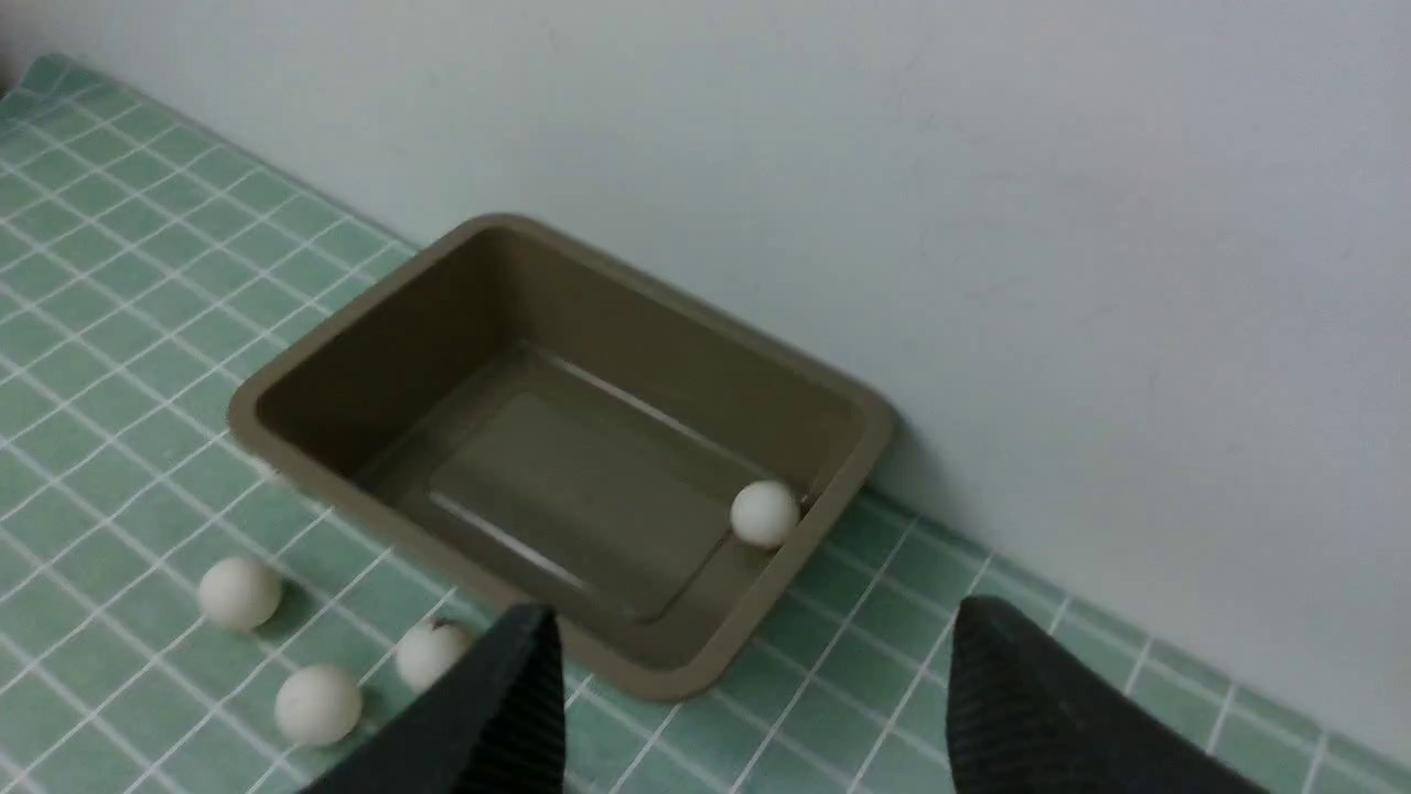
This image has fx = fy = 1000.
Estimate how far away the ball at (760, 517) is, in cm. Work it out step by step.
Physical span ≈ 4.1 cm
Opposite edges: (742, 541), (785, 485)
Span in pixels = √((785 - 742)² + (541 - 485)²) = 71 px
Depth = focal length × physical span / span in pixels = 1000 × 4.1 / 71 = 57.7 cm
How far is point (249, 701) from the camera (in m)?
0.520
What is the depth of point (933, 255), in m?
0.474
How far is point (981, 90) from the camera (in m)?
0.400
